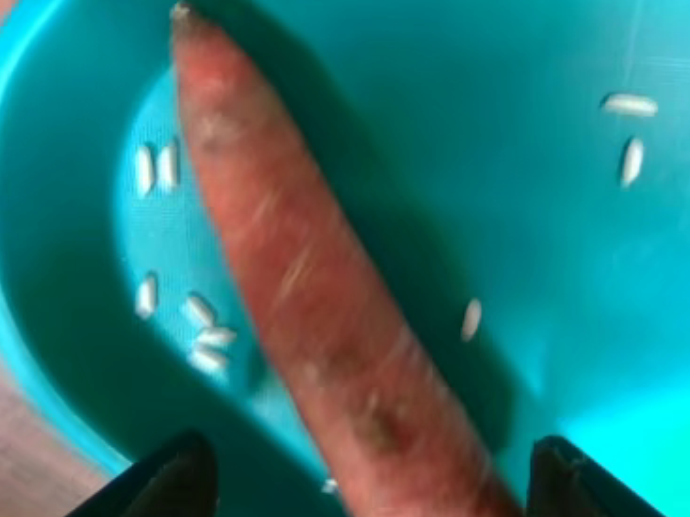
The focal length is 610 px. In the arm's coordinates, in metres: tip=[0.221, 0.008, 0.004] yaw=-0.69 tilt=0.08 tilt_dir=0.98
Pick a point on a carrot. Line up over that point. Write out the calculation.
Carrot: at (437, 516)
Spot straight below the gripper: (367, 462)
Offset right in the image ≈ 0.010 m
Offset up in the image ≈ 0.000 m
Image right, in the arm's axes = (cos(yaw), sin(yaw)) = (cos(-0.69), sin(-0.69)) = (0.771, -0.637)
Image up, in the arm's axes = (-sin(yaw), cos(yaw)) = (0.637, 0.771)
Move = offset right · image right + offset up · image up = 0.010 · (0.771, -0.637) + 0.000 · (0.637, 0.771) = (0.008, -0.006) m
Target = tip + move = (0.221, 0.008) + (0.008, -0.006) = (0.229, 0.002) m
Distance to move = √(0.008² + (-0.006)²) = 0.010 m
Lined up before moving (within 0.02 m)? 0.010 < 0.02, so yes
